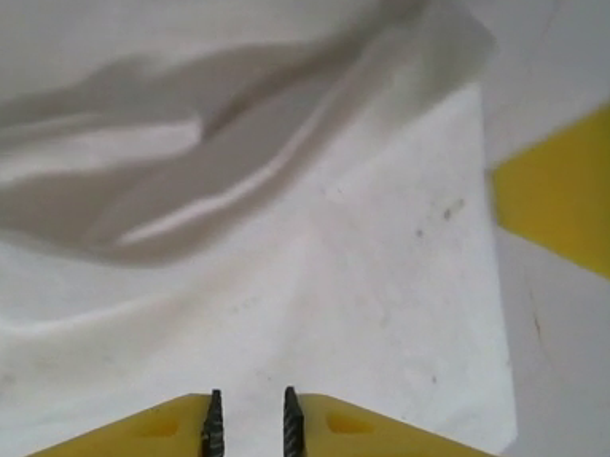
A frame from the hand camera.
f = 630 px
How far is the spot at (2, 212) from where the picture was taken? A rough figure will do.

15 centimeters

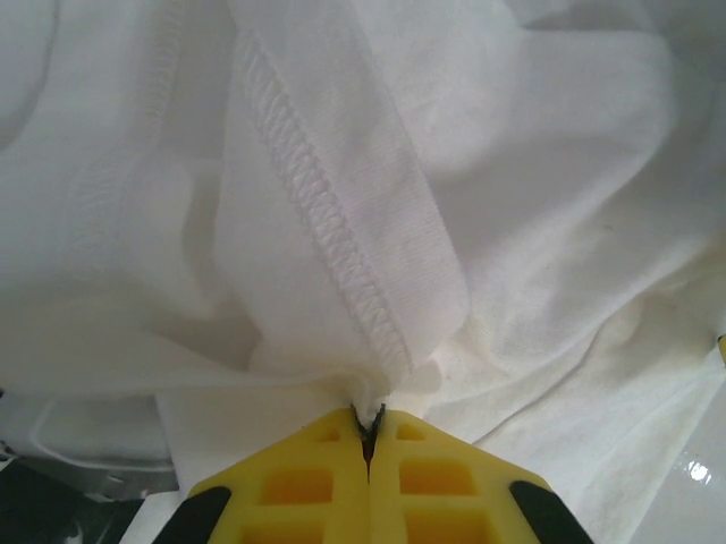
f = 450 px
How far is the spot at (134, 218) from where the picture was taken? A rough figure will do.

9 centimeters

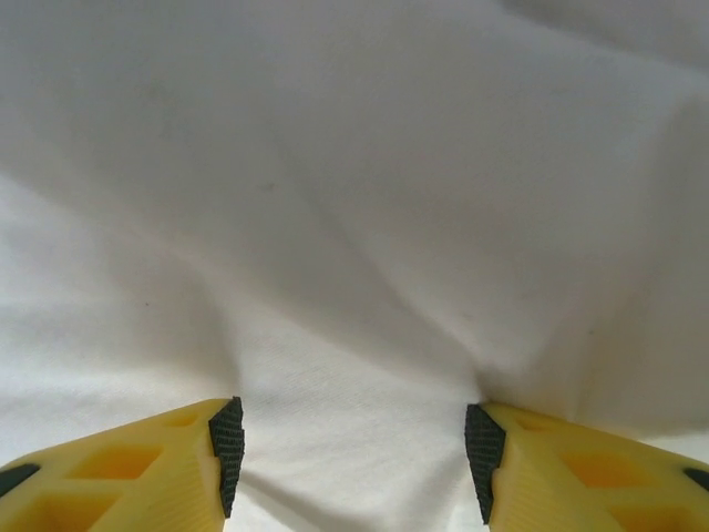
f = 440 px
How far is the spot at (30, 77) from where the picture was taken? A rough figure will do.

7 centimeters

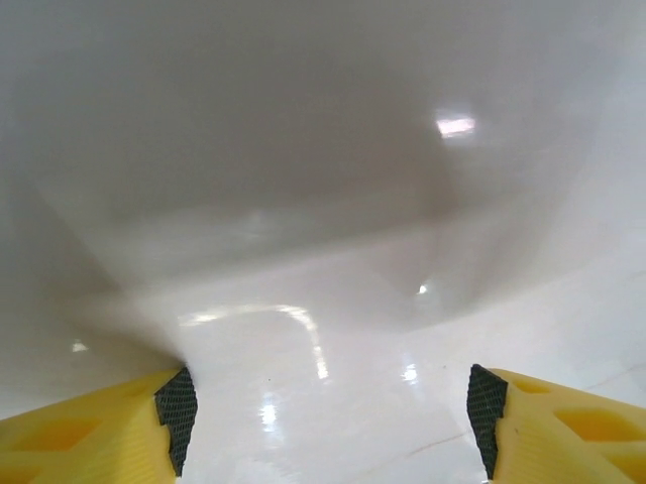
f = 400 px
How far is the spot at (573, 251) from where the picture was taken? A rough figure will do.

9 centimeters

